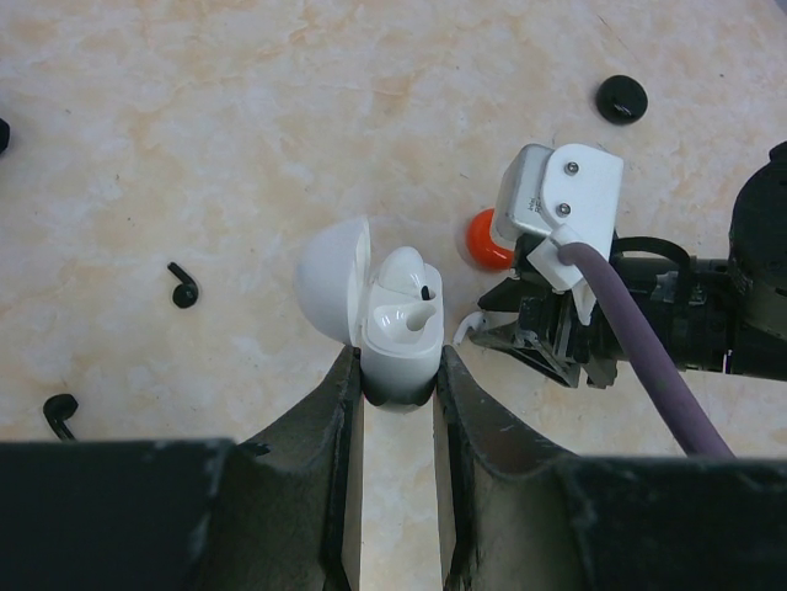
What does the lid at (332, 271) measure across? 2cm, roughly.
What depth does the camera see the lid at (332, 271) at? About 12cm from the camera.
